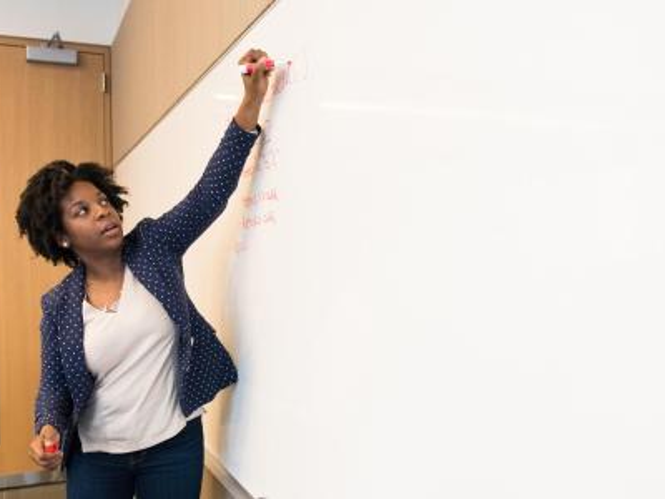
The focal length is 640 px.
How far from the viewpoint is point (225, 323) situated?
1.47 meters

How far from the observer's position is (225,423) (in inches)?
58.0

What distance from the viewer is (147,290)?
4.49 feet

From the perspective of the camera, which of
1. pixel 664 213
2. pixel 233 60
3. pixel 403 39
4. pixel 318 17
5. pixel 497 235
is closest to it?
pixel 664 213

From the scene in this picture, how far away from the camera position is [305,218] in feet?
3.50

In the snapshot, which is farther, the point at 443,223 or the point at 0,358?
the point at 0,358

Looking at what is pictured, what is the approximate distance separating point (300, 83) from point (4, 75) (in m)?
2.72

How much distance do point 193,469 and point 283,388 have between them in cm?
46

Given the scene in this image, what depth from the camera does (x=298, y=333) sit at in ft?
3.56

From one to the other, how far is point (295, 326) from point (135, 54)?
2000mm

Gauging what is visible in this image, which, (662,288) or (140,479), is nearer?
(662,288)

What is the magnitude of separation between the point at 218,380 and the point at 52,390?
0.39 meters

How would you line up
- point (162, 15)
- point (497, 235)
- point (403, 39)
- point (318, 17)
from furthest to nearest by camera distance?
point (162, 15)
point (318, 17)
point (403, 39)
point (497, 235)

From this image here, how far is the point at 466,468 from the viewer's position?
0.70 meters

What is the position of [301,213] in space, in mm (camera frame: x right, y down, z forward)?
(-52, -60, 1078)

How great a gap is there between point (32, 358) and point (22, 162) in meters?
1.01

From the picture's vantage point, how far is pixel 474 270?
69 cm

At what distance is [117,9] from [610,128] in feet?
11.0

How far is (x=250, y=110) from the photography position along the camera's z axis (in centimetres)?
120

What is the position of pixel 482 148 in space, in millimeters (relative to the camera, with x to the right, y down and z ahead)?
(158, -106, 676)

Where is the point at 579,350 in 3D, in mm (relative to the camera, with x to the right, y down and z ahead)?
(217, 88, 569)

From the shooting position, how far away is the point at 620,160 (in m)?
0.53

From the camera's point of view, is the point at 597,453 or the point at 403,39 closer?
the point at 597,453
